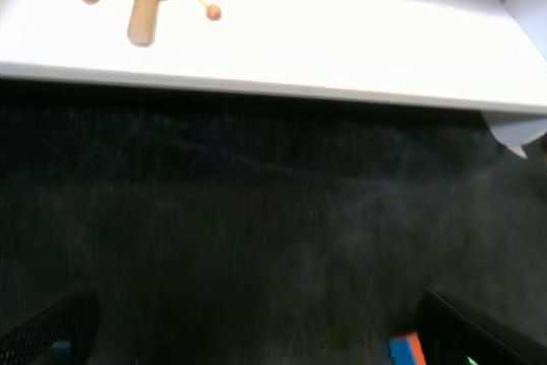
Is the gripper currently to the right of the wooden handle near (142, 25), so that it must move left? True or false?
true
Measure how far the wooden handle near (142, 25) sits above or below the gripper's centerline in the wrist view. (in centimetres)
up by 6.3 centimeters
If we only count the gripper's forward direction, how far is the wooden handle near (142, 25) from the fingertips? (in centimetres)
approximately 18.9 centimeters
